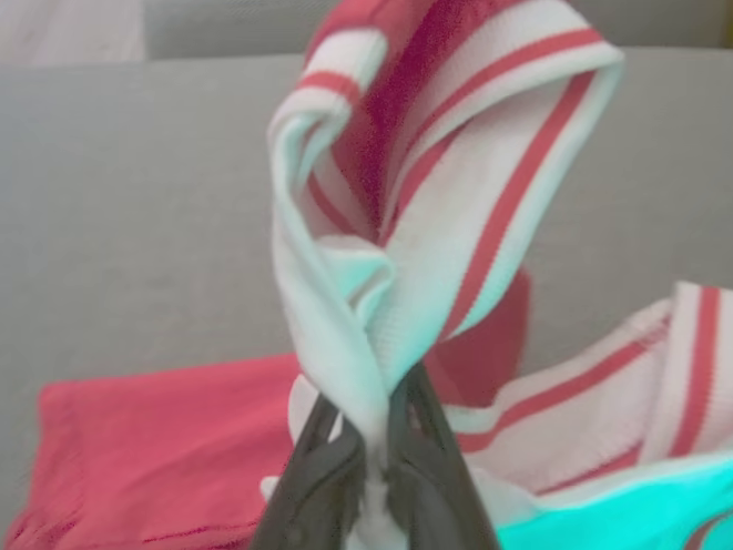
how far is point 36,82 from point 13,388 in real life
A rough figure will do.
0.28 meters
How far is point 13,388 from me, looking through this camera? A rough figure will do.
0.29 meters
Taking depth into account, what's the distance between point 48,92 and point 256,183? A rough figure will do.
0.22 meters
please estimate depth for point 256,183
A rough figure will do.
0.34 meters
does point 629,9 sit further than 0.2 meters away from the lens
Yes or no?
yes
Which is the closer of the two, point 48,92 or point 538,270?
point 538,270
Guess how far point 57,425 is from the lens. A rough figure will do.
0.27 meters
